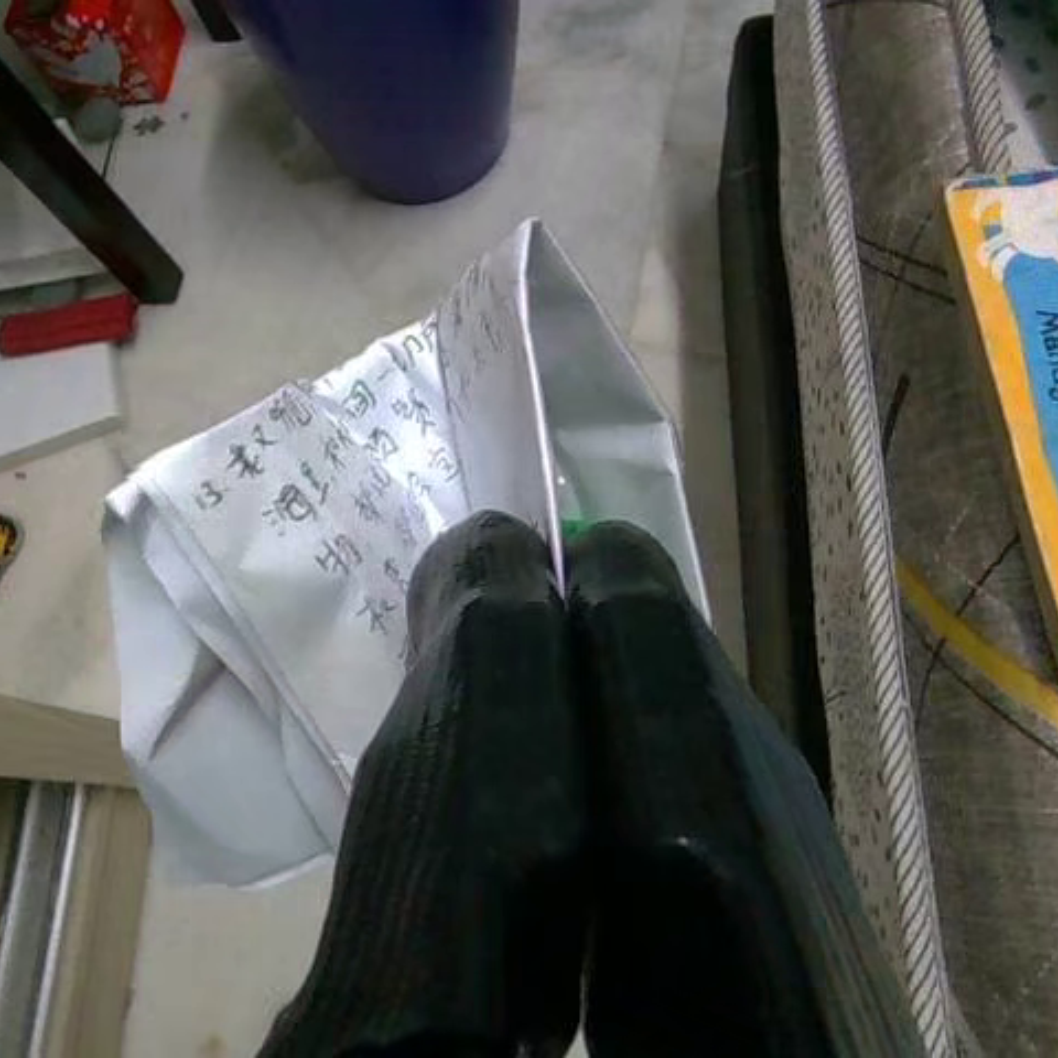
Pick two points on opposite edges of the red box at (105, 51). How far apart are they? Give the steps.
Physical span ≈ 16.4 cm
Opposite edges: (25, 51), (179, 51)
Span in the image = 179 − 25 = 154 px
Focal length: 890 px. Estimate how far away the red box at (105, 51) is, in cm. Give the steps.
Distance = focal length × physical span ÷ span in the image = 890 × 16.4 ÷ 154 = 94.8 cm
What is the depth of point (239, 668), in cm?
12.2
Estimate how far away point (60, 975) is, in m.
0.645
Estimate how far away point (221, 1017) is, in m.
0.690
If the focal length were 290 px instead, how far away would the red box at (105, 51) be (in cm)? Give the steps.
Distance = focal length × physical span ÷ span in the image = 290 × 16.4 ÷ 154 = 30.9 cm
